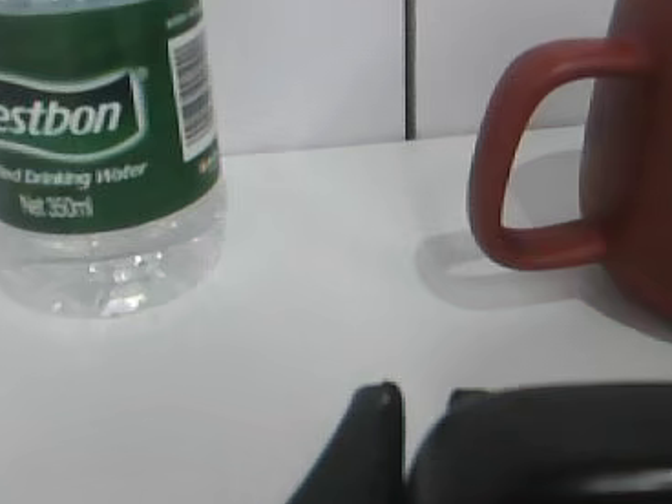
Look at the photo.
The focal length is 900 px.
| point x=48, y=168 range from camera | 20.9cm |
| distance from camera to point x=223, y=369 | 21.4cm |
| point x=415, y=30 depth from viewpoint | 30.5cm |
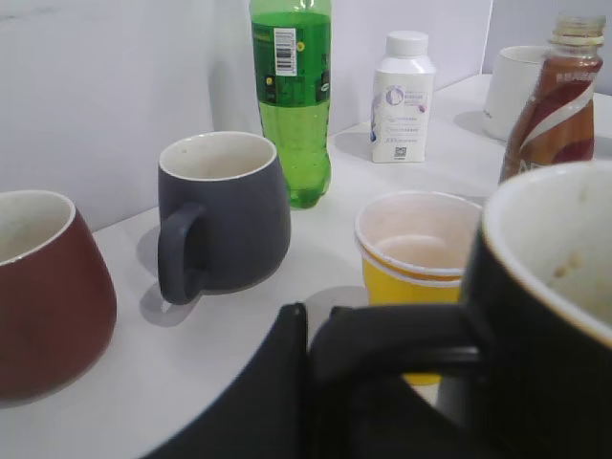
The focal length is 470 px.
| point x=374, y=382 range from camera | 8.0cm |
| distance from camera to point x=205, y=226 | 29.1cm |
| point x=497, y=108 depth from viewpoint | 54.1cm |
